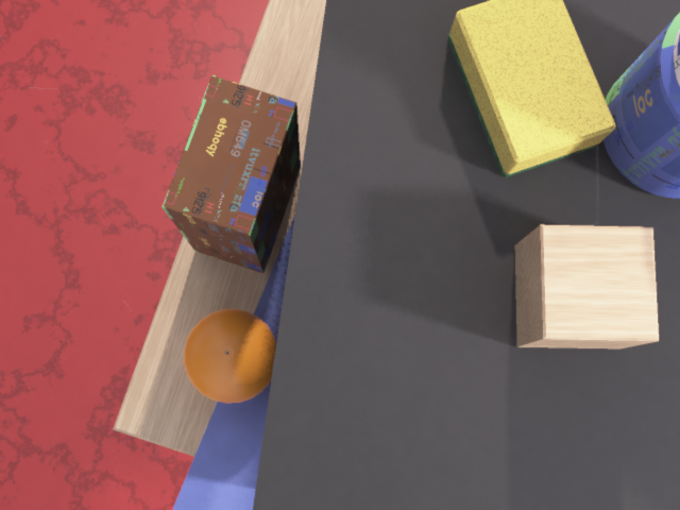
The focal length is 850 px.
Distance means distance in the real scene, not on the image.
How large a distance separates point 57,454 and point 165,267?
0.364 meters

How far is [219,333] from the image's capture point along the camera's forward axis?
63.3 centimetres

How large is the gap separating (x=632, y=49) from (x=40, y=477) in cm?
125.8

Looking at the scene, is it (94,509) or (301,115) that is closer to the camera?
(301,115)

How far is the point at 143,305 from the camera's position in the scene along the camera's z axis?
4.907 feet

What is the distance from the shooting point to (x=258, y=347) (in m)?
0.635

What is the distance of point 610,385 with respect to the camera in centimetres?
46.6

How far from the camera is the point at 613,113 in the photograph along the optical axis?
46.5cm

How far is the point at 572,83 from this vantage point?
0.461 meters

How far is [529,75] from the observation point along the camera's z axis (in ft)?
1.511

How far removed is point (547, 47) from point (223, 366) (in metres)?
0.322

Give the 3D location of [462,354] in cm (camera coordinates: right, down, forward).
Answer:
(6.7, 5.4, 46.6)

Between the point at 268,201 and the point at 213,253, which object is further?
the point at 213,253

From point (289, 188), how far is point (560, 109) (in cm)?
28.4

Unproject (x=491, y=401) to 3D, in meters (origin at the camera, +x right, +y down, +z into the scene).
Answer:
(0.082, 0.079, 0.462)

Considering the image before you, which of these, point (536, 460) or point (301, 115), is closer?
point (536, 460)

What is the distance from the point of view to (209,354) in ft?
2.062

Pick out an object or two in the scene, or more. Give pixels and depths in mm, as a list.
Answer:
- block (585, 287): 417 mm
- sponge (529, 82): 460 mm
- box (236, 173): 561 mm
